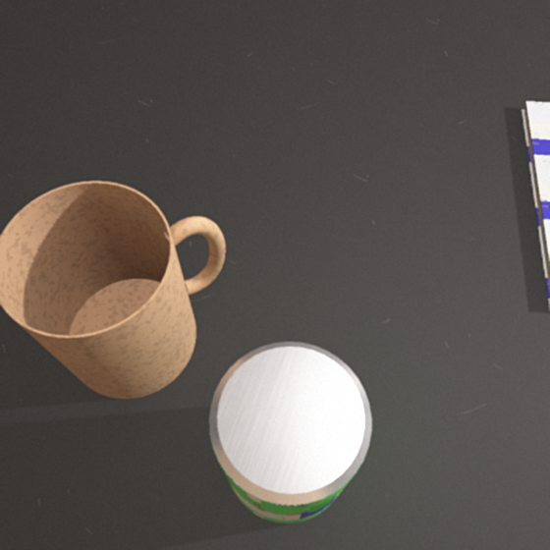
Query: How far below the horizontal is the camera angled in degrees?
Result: 63°
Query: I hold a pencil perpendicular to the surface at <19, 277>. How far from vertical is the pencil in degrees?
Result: 89°
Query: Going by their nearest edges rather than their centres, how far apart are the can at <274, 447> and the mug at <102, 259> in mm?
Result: 50 mm
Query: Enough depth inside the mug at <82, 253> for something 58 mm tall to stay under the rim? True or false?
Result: true
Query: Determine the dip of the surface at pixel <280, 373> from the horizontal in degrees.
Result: 0°
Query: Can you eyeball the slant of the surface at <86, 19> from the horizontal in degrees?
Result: 0°
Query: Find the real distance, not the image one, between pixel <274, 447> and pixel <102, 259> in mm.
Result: 191 mm
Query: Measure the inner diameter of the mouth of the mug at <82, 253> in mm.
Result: 89 mm
